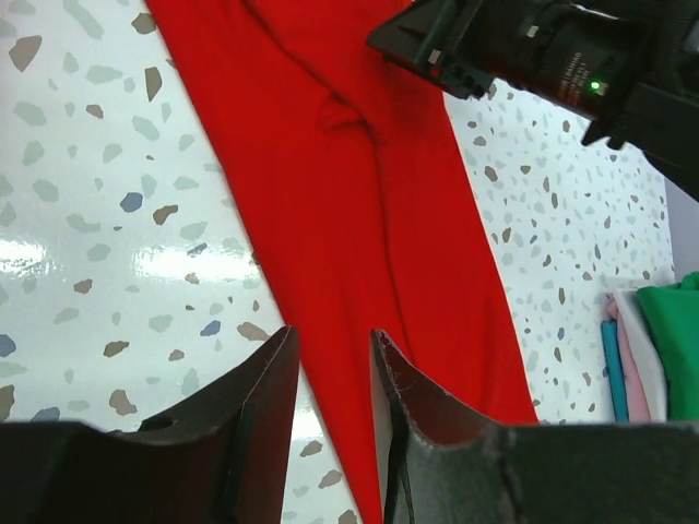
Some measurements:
Question: Less than 20 centimetres between the lens and point 414,217? Reply YES or NO.
Answer: NO

Question: farther from camera: point 2,247 than point 308,465? Reply YES or NO.
Answer: NO

Question: Could you estimate how far point 561,85 is from the camera in cm? A rough figure will do. Spell it out.
Answer: Twenty-seven centimetres

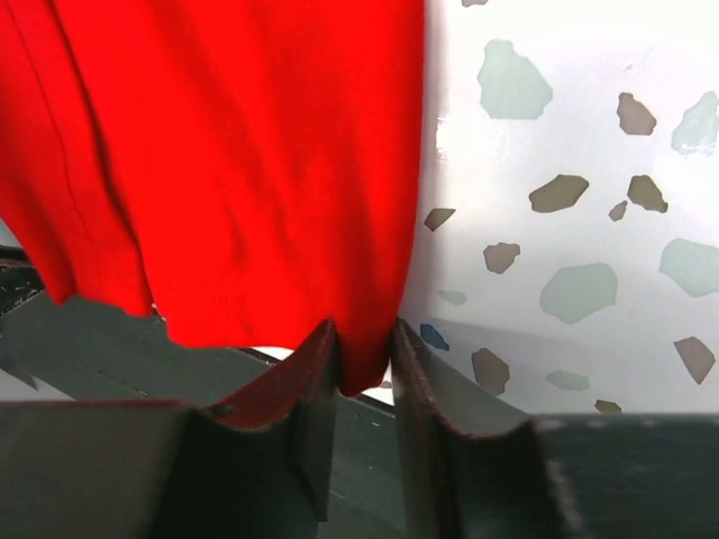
Question: Less than 20 centimetres between the lens and point 602,279? Reply YES or NO.
Answer: YES

Question: farther from camera: point 467,486 than point 360,37? Reply YES or NO.
Answer: NO

Question: Could you estimate how far point 472,371 is from the camera in cm? A rough figure will do. Spell it out.
Answer: Fourteen centimetres

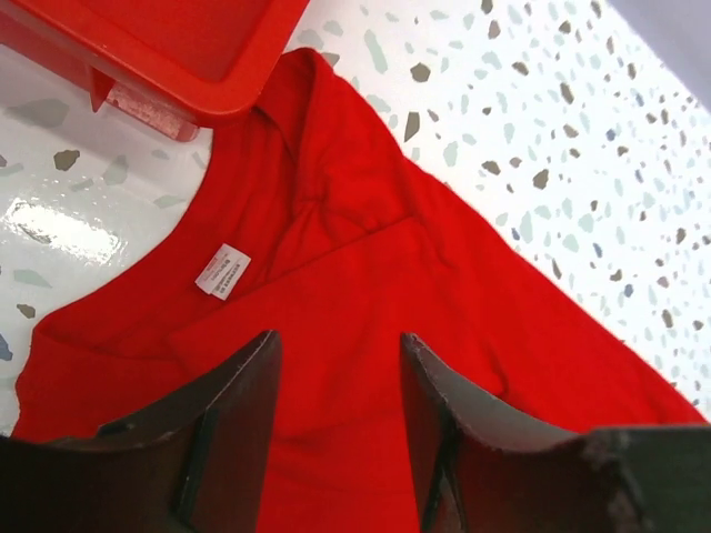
Question: Less than 100 centimetres between the lens and point 672,152? Reply YES or NO.
Answer: YES

Question: farther from camera: point 691,221 than point 59,247? Reply YES or NO.
Answer: YES

Question: Could you estimate how far point 326,468 is from the camera in cm? A rough figure will do. Spell it out.
Answer: Twenty-four centimetres

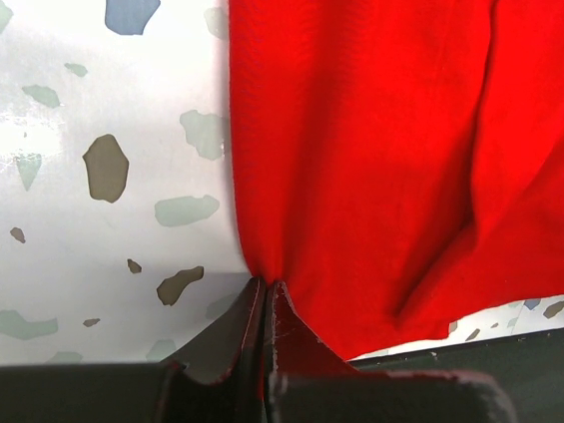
Question: Less than 30 centimetres between the lens and point 463,96? Reply YES or NO.
Answer: YES

Question: Could you estimate how far point 425,1 is from the camera in cm? A rough figure will do. Spell it out.
Answer: Thirteen centimetres

